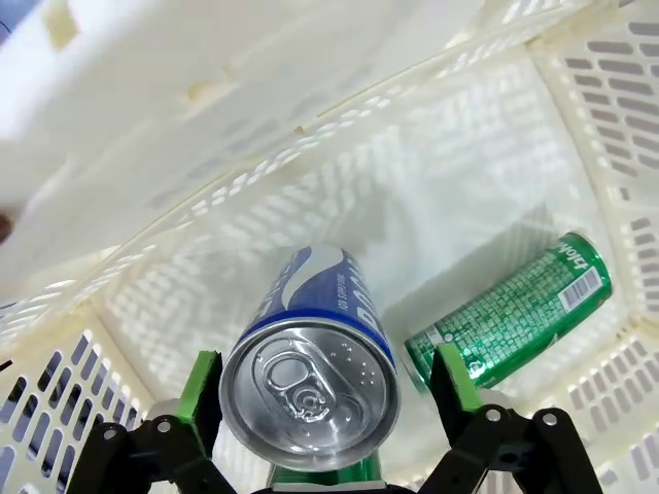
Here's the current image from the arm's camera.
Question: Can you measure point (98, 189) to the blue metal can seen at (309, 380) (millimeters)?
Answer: ~73mm.

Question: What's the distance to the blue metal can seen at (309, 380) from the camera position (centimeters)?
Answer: ~10.0cm.

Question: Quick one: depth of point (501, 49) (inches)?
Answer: ~7.6in.

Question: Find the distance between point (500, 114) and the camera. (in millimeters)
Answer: ~205mm.

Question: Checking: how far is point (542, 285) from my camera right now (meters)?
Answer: ~0.185m.

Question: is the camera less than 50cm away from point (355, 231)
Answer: Yes.

